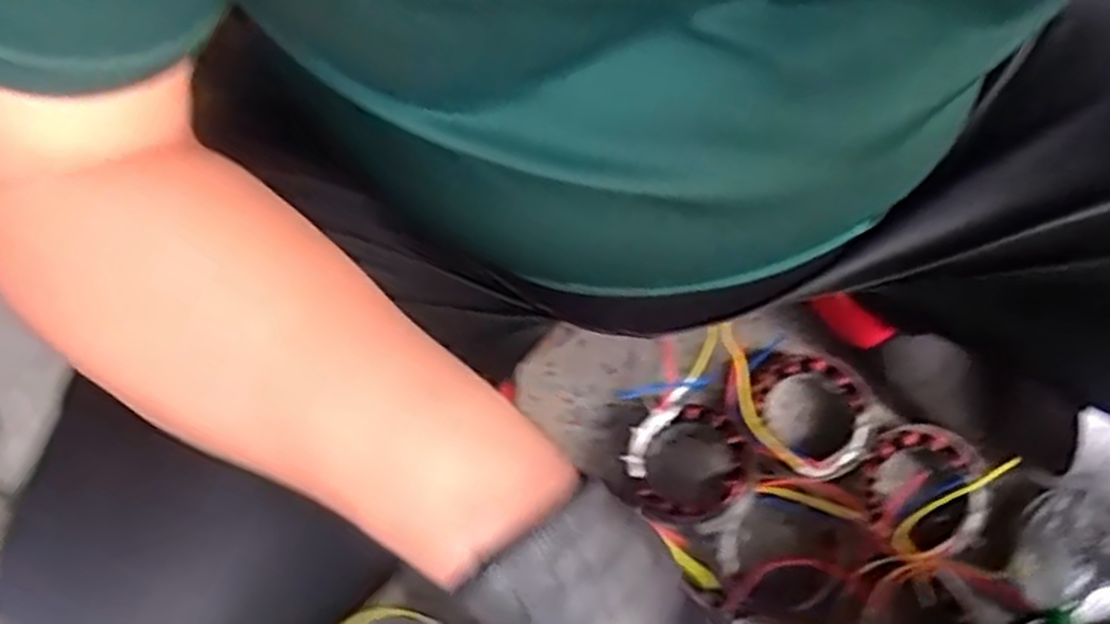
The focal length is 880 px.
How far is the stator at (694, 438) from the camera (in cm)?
81.5
